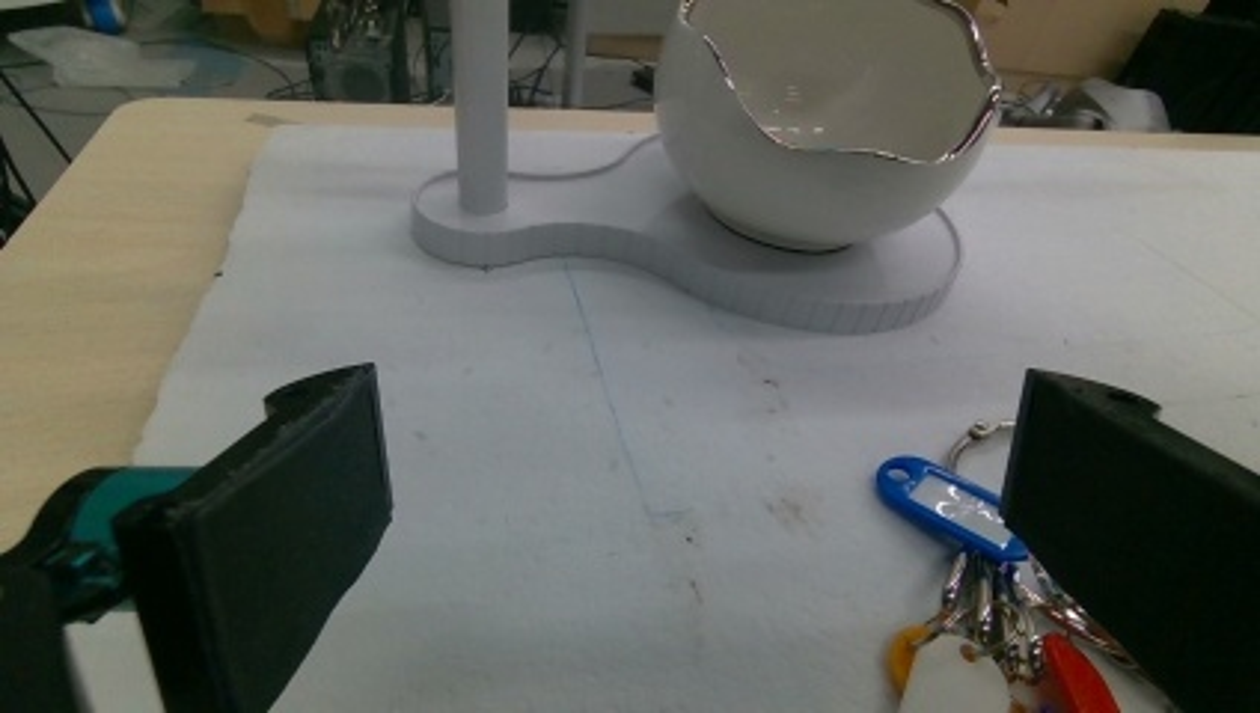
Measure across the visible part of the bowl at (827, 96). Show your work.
Actual size ≈ 12.0 cm
Opposite edges: (661, 126), (991, 126)
Size in pixels = 991 - 661 = 330 px
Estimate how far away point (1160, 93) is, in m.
2.397
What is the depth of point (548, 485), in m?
0.187
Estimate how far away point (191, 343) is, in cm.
21.0
